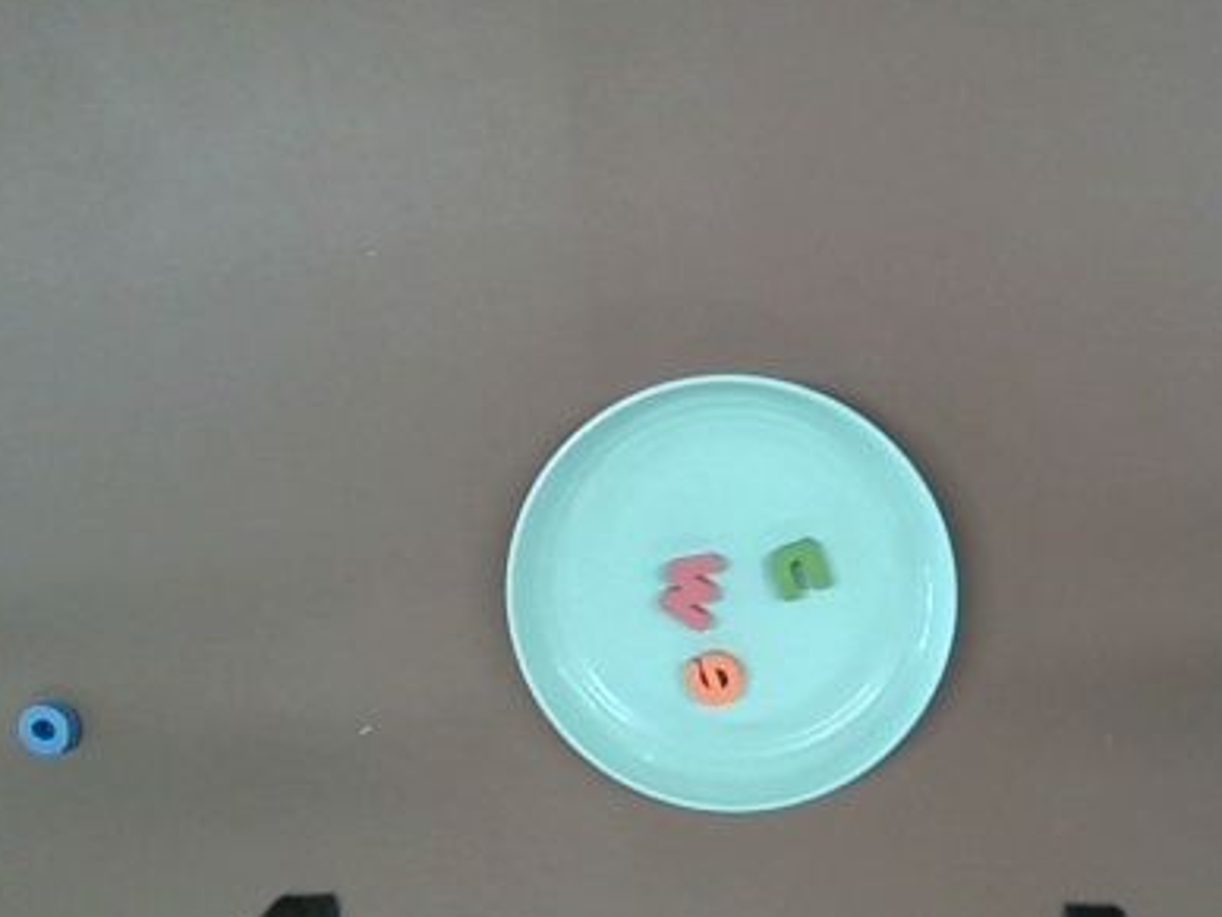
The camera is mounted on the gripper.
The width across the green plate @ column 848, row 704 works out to 200 millimetres.
